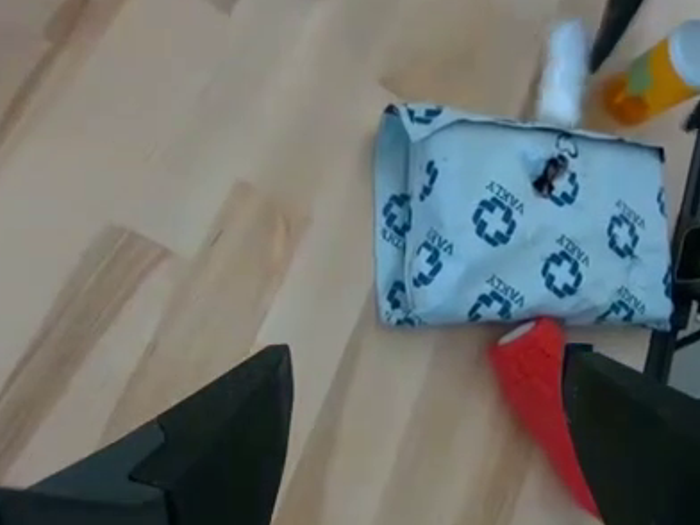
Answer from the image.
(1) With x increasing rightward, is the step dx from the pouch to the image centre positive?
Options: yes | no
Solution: no
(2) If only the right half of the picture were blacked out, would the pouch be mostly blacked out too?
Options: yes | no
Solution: yes
